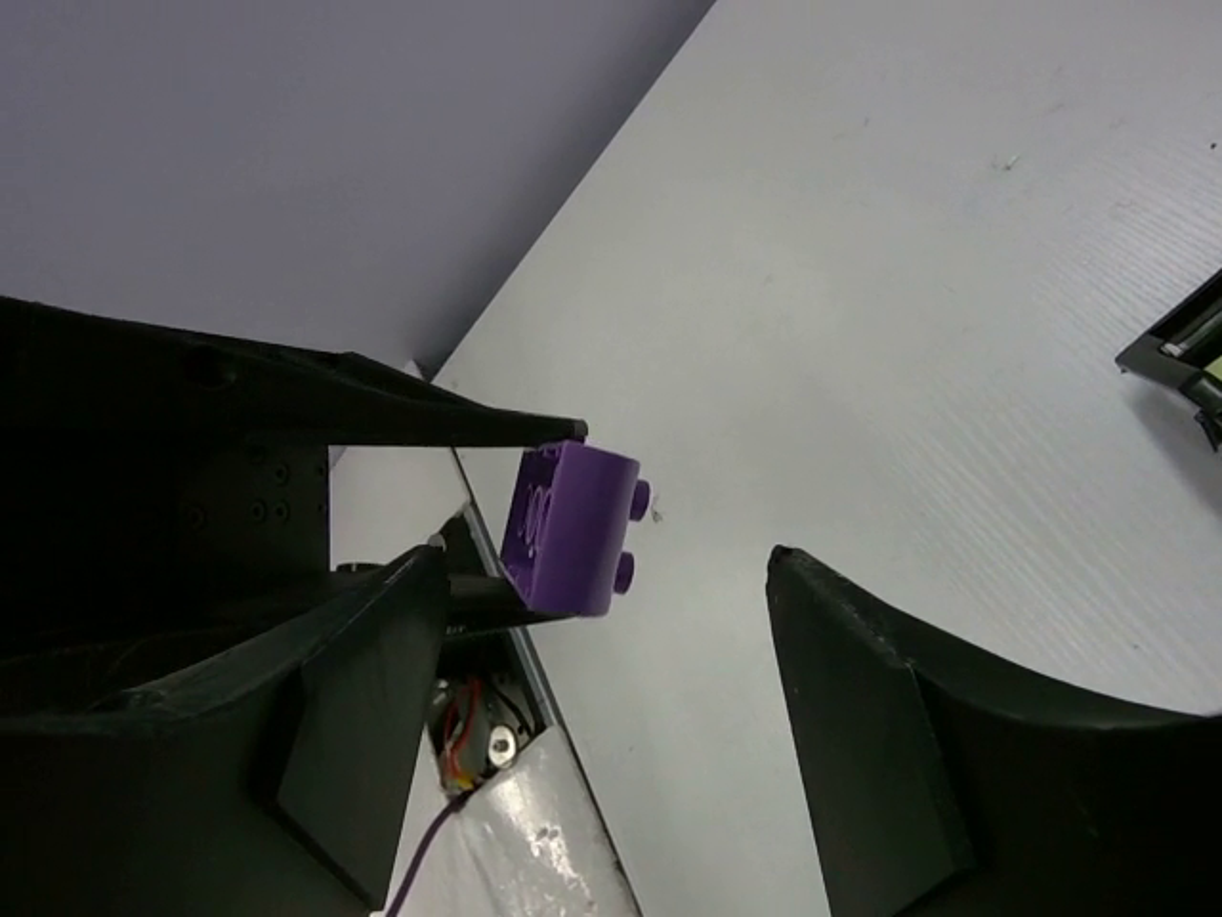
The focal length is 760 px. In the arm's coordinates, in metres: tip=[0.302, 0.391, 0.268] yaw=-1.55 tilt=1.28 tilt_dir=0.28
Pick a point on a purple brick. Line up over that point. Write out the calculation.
Purple brick: pixel (579, 491)
Spot straight below the gripper: (604, 560)
Error right in the picture ~ 0.006 m (measured in the arm's xy plane; from this camera angle, the point appears left of the landing spot)
Error up in the picture ~ 0.011 m
Picture right, in the arm's axes = (cos(yaw), sin(yaw)) = (cos(-1.55), sin(-1.55)) = (0.021, -1.000)
Picture up, in the arm's axes = (-sin(yaw), cos(yaw)) = (1.000, 0.021)
Move = error right * picture right + error up * picture up = 0.006 * (0.021, -1.000) + 0.011 * (1.000, 0.021) = (0.011, -0.006) m
New position = tip + move = (0.302, 0.391) + (0.011, -0.006) = (0.313, 0.385) m
Distance to move = sqrt(0.011**2 + (-0.006)**2) = 0.013 m
Already lined up (within 0.02 m)? 0.013 < 0.02, so yes
